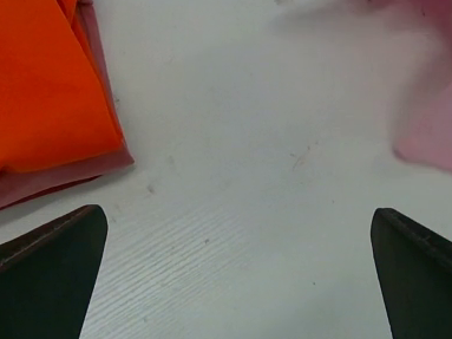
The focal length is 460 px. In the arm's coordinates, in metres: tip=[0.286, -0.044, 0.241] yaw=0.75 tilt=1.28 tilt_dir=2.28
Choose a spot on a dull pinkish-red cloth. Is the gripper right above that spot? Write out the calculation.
Dull pinkish-red cloth: at (14, 187)
Where the gripper would land: (203, 297)
Gap right in the image ~ -0.137 m
Gap up in the image ~ 0.064 m
Image right, in the arm's axes = (cos(yaw), sin(yaw)) = (cos(0.75), sin(0.75)) = (0.732, 0.682)
Image up, in the arm's axes = (-sin(yaw), cos(yaw)) = (-0.682, 0.732)
Move = gap right * image right + gap up * image up = -0.137 * (0.732, 0.682) + 0.064 * (-0.682, 0.732) = (-0.144, -0.047) m
Target = tip + move = (0.286, -0.044) + (-0.144, -0.047) = (0.142, -0.091) m
Length of the move = sqrt((-0.144)**2 + (-0.047)**2) = 0.151 m
Lined up (within 0.02 m)? 0.151 >= 0.02, so no
